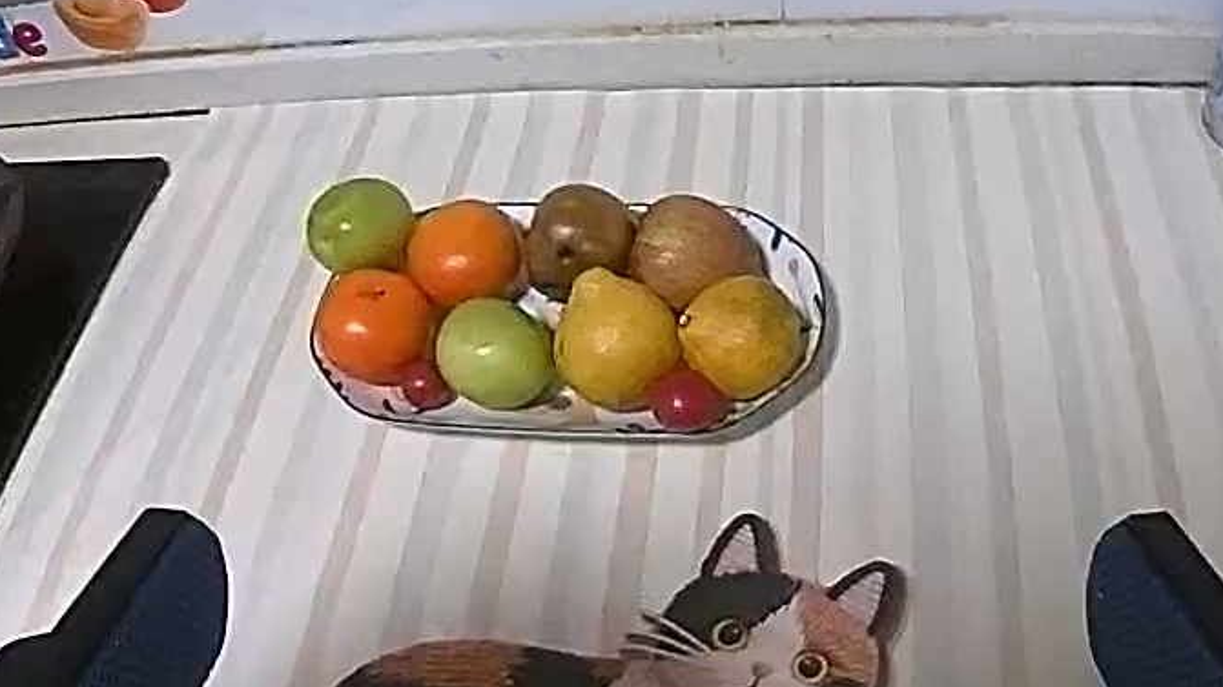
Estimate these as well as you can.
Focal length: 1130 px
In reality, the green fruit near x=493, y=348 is 5.7 cm wide.
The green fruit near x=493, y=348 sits 54.6 cm from the camera.
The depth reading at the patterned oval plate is 55.9 cm.
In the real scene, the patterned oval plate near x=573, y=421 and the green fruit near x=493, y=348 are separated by 5.6 cm, point to point.
